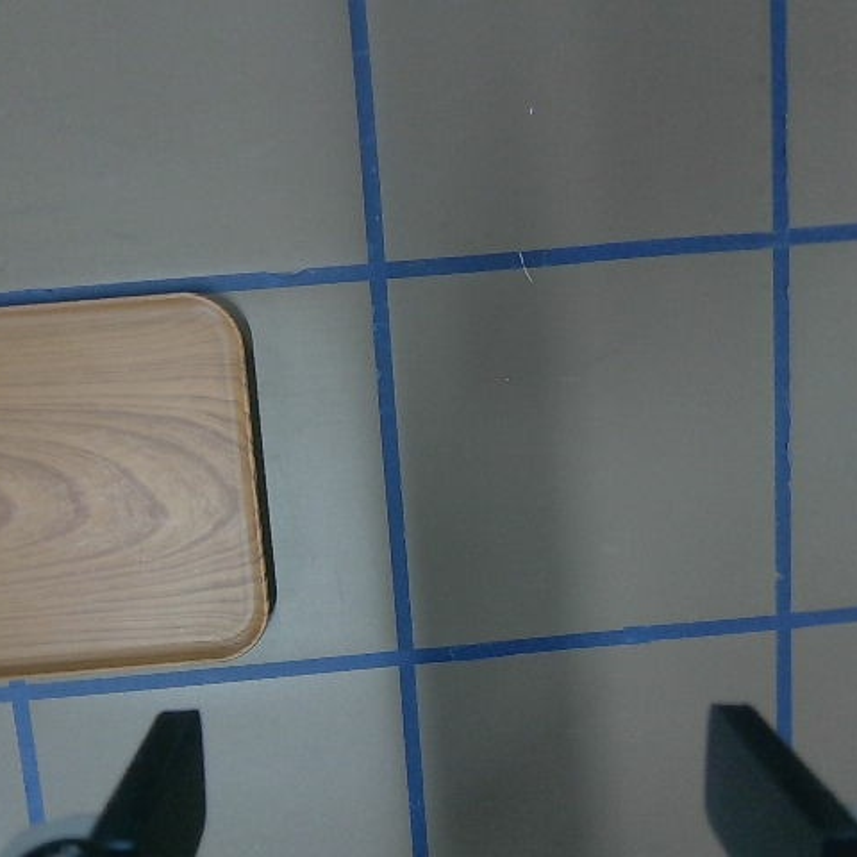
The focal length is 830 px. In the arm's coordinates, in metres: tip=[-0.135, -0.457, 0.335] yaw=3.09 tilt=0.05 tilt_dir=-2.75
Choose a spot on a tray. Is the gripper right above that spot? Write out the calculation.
Tray: at (33, 474)
Where the gripper would land: (385, 472)
Offset right in the image: about -0.212 m
Offset up in the image: about 0.004 m
Image right, in the arm's axes = (cos(yaw), sin(yaw)) = (cos(3.09), sin(3.09)) = (-0.999, 0.052)
Image up, in the arm's axes = (-sin(yaw), cos(yaw)) = (-0.052, -0.999)
Move = offset right * image right + offset up * image up = -0.212 * (-0.999, 0.052) + 0.004 * (-0.052, -0.999) = (0.212, -0.015) m
Goal = tip + move = (-0.135, -0.457) + (0.212, -0.015) = (0.077, -0.472) m
Length of the move = sqrt(0.212^2 + (-0.015)^2) = 0.213 m
Lined up (within 0.02 m)? 0.213 >= 0.02, so no
